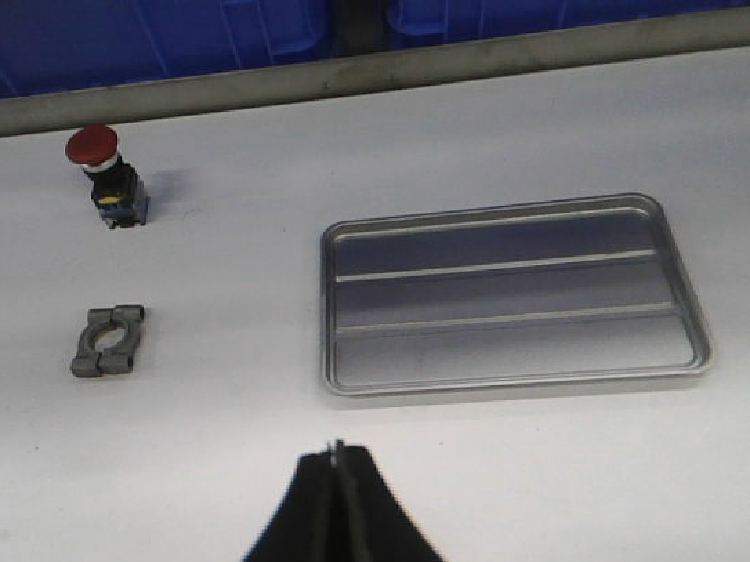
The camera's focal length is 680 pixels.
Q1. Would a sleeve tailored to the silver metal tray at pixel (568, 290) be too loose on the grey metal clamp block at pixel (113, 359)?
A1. yes

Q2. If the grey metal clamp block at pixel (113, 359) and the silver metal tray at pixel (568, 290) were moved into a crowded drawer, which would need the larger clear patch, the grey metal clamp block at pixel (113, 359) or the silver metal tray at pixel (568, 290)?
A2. the silver metal tray

